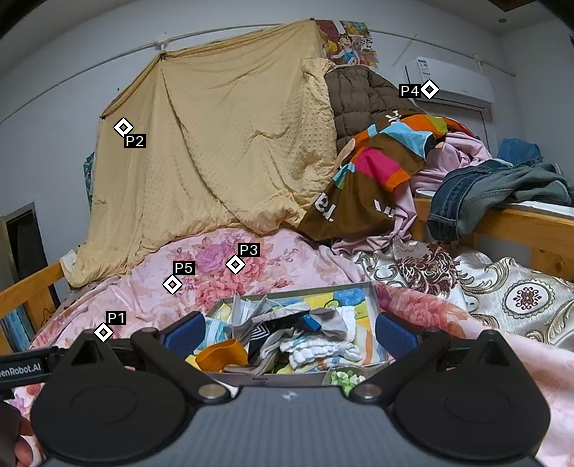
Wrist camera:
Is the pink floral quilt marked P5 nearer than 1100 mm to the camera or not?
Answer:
yes
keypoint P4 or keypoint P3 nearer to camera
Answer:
keypoint P3
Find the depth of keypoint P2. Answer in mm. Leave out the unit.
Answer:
1078
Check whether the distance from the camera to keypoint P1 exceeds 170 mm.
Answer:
yes
